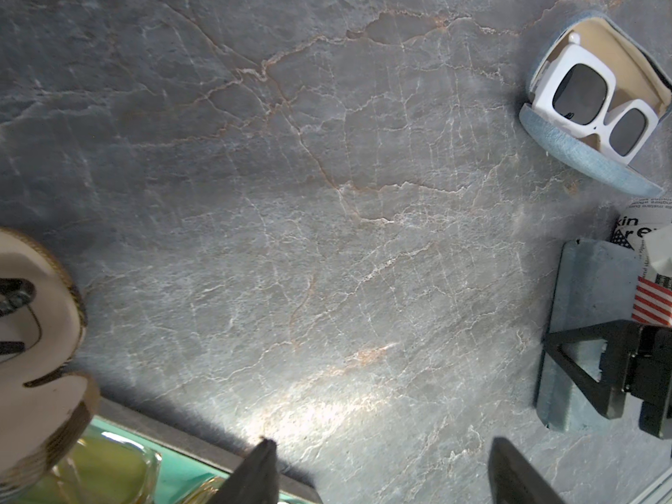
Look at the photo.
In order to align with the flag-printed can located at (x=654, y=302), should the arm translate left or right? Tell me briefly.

Right.

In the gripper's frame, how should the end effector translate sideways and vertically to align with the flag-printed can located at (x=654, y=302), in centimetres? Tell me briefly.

You'd move 25.0 centimetres to the right and 5.9 centimetres down.

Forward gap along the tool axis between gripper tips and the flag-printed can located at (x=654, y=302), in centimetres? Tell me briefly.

18.2 centimetres in the pointing direction.

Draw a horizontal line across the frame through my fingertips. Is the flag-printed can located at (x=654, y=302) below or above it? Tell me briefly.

The flag-printed can located at (x=654, y=302) appears above the fingertips in the frame.

